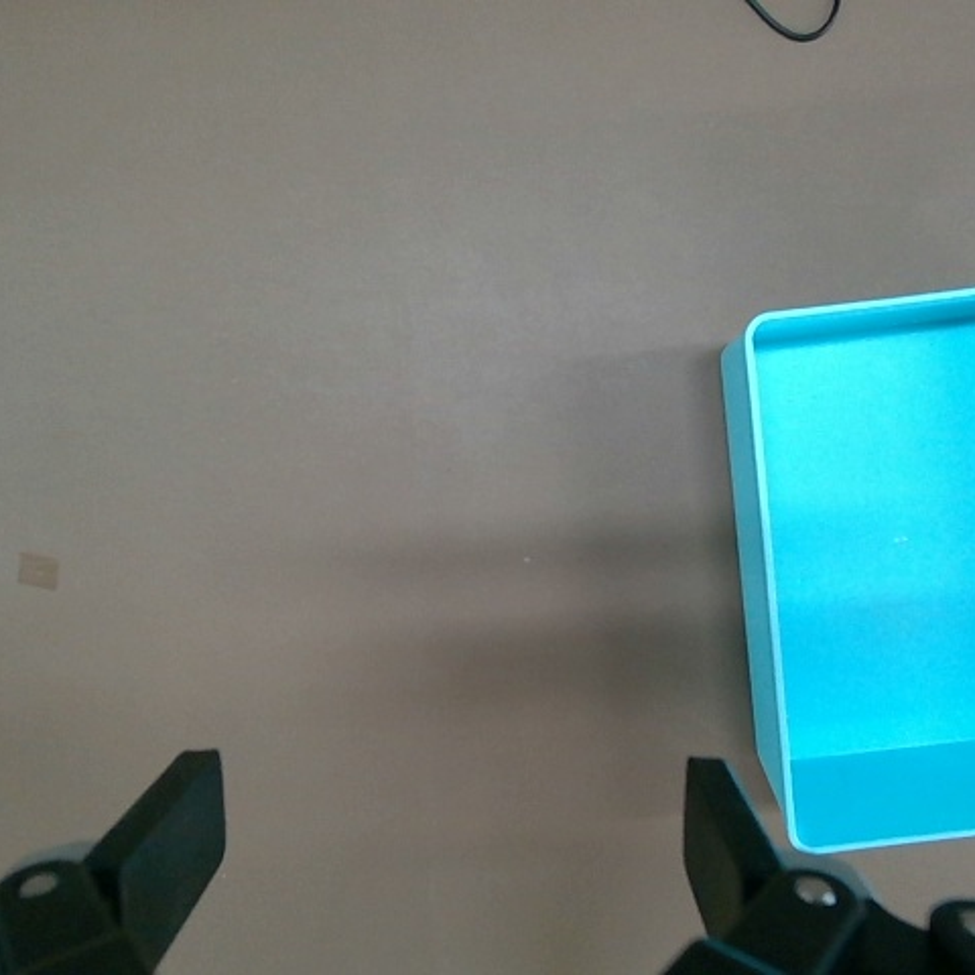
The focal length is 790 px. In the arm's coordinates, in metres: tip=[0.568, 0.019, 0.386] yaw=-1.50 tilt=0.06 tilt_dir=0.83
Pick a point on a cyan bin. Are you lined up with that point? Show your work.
Cyan bin: at (760, 612)
Where the gripper would land: (514, 535)
Gap right in the picture ~ 0.151 m
Gap up in the picture ~ -0.040 m
Picture right, in the arm's axes = (cos(yaw), sin(yaw)) = (cos(-1.50), sin(-1.50)) = (0.071, -0.997)
Picture up, in the arm's axes = (-sin(yaw), cos(yaw)) = (0.997, 0.071)
Move = gap right * picture right + gap up * picture up = 0.151 * (0.071, -0.997) + (-0.040) * (0.997, 0.071) = (-0.029, -0.153) m
New position = tip + move = (0.568, 0.019) + (-0.029, -0.153) = (0.539, -0.134) m
Length of the move = sqrt((-0.029)**2 + (-0.153)**2) = 0.156 m
Lined up (within 0.02 m)? 0.156 >= 0.02, so no
